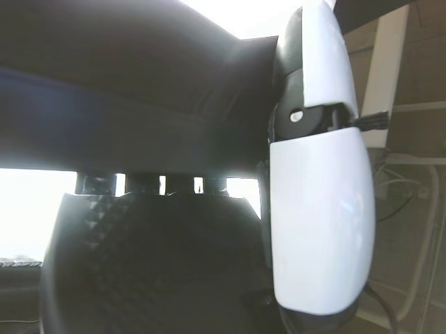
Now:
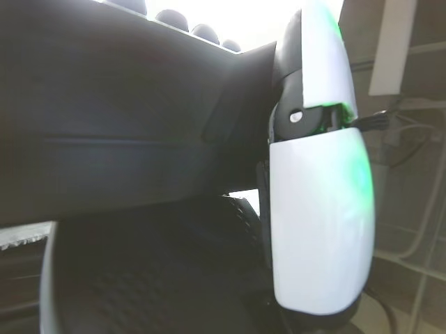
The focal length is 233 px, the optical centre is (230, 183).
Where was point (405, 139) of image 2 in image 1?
[392, 193]
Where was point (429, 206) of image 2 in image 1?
[420, 265]
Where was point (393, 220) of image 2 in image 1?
[382, 278]
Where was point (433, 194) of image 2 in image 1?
[423, 253]
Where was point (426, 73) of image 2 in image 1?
[411, 130]
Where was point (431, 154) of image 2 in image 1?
[419, 211]
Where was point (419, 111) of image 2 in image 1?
[406, 166]
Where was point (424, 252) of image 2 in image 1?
[416, 317]
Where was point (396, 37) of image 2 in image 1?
[382, 95]
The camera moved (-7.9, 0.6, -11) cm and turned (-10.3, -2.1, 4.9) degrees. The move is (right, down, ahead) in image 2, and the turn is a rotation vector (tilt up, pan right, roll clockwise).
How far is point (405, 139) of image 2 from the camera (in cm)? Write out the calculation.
Same point in image 1: (392, 193)
Lens distortion: small
Corrected for the turn = (392, 193) rotated by (10.3, 2.1, -4.9) degrees = (406, 136)
Parallax in y = 136 - 139 = -3 px, too small to triangulate
Depth by eye ≈ 194.6 cm
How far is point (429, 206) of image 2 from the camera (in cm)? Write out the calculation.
Same point in image 1: (420, 265)
Lens distortion: too large to triangulate
Depth by eye ≈ 202.7 cm
